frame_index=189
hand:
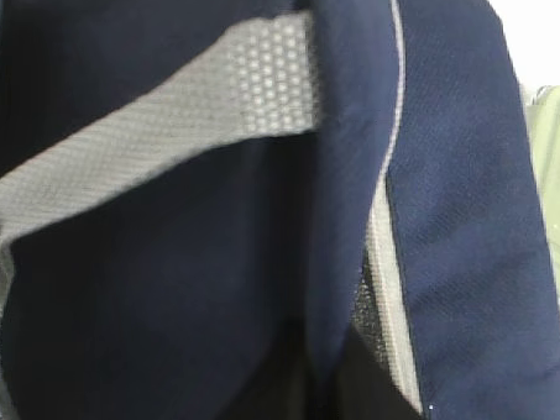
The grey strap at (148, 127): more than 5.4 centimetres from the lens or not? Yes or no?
yes

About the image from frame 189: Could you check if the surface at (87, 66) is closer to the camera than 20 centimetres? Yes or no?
yes

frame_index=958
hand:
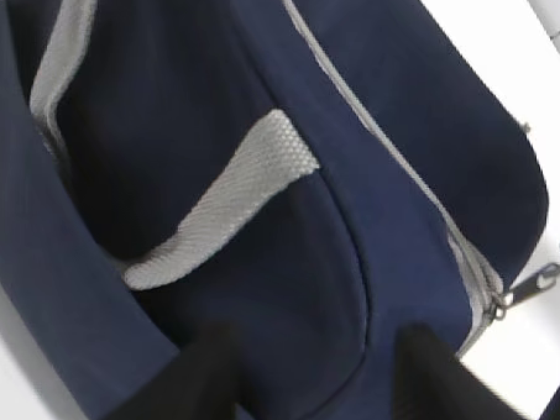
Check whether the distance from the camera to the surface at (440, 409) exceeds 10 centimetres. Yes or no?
no

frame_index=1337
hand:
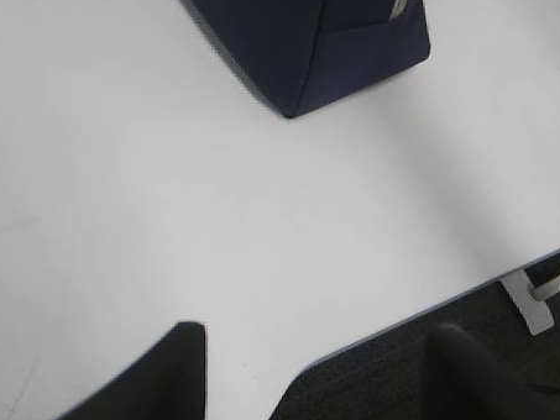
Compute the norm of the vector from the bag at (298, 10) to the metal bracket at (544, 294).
104.8 centimetres

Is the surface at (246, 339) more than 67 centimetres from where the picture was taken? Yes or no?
no

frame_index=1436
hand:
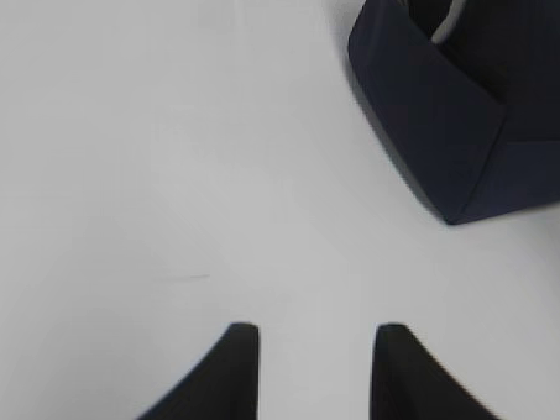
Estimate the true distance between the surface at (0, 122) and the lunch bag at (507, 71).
39.2 centimetres

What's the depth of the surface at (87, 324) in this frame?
39.5 centimetres

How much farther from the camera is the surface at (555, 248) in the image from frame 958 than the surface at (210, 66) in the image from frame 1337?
11.6 centimetres

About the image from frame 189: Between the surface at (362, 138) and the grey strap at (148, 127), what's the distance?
3.6 centimetres

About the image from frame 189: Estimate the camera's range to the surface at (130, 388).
12.6 centimetres

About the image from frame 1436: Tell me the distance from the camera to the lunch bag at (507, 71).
37.2 centimetres

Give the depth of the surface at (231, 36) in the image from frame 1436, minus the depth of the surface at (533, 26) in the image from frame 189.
8.4 centimetres

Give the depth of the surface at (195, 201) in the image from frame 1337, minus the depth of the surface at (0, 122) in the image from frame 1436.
-9.1 centimetres

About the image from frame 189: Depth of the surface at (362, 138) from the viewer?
9.8 centimetres

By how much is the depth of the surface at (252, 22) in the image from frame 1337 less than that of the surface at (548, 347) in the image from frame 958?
12.2 centimetres

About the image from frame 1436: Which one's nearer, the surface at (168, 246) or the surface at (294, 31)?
the surface at (168, 246)

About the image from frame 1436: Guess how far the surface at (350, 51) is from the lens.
58.2 centimetres

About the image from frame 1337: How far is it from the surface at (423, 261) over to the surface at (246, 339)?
13.4 centimetres

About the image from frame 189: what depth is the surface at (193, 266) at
12.2 centimetres

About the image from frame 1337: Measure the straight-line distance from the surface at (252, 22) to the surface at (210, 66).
6.4 centimetres

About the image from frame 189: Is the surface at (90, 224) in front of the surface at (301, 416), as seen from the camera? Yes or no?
no

